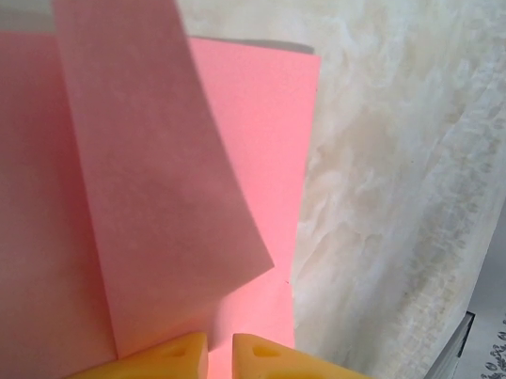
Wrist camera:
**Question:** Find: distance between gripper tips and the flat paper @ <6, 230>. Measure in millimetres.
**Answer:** The gap is 61 mm.

